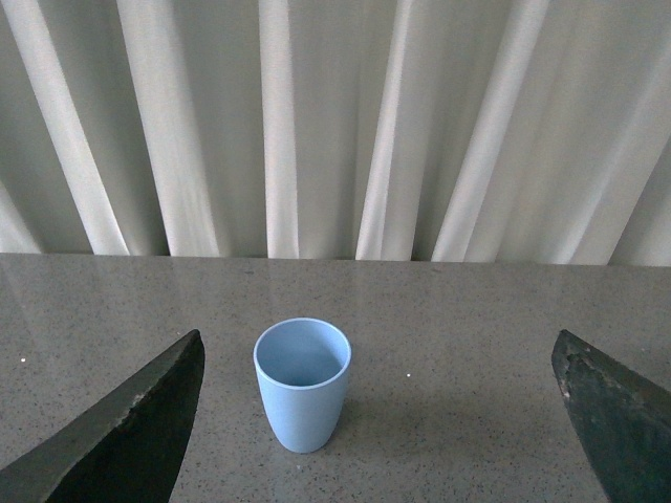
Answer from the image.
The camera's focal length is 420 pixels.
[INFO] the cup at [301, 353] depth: 388 millimeters.
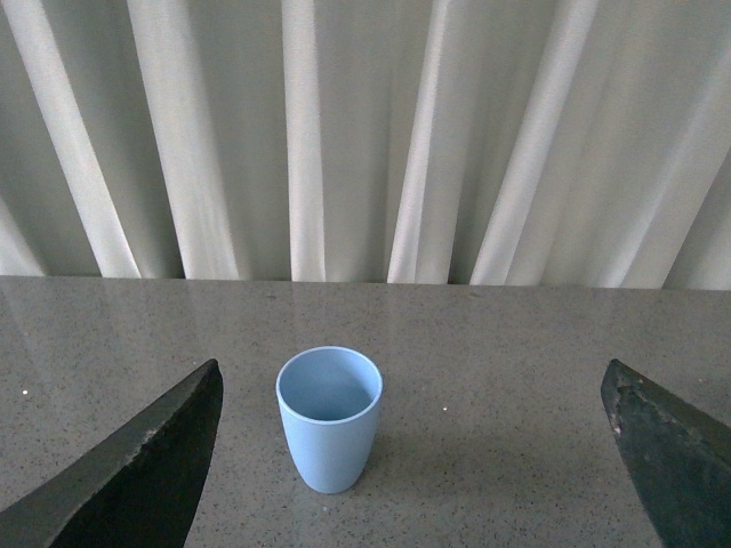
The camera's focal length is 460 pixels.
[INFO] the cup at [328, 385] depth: 389 millimeters.
